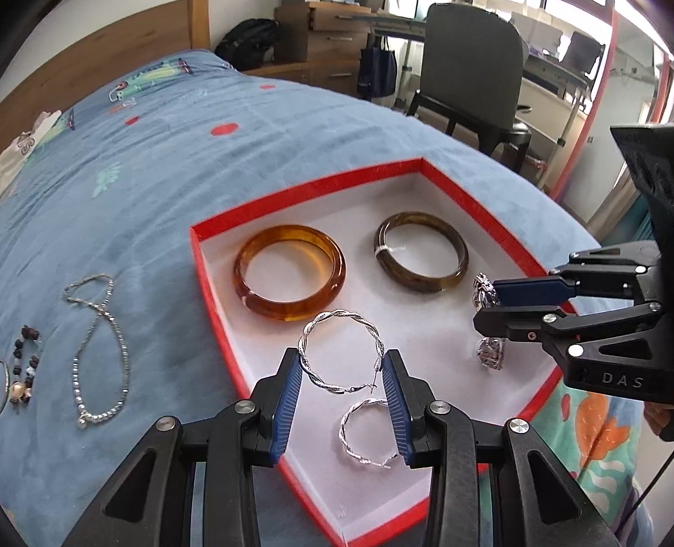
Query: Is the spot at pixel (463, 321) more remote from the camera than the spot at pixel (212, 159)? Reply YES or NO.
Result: NO
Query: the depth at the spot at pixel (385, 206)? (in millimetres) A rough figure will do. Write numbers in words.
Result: two hundred twenty-seven millimetres
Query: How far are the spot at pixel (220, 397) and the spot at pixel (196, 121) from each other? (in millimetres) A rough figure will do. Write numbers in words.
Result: four hundred sixty-three millimetres
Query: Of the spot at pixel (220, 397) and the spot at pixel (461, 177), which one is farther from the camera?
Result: the spot at pixel (461, 177)
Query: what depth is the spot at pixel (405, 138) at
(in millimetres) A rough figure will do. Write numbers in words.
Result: three hundred twenty-one millimetres
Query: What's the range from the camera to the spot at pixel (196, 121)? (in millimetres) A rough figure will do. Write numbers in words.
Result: three hundred seventy-five millimetres
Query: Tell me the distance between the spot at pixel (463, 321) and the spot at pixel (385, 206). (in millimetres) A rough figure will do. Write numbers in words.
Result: one hundred seventeen millimetres
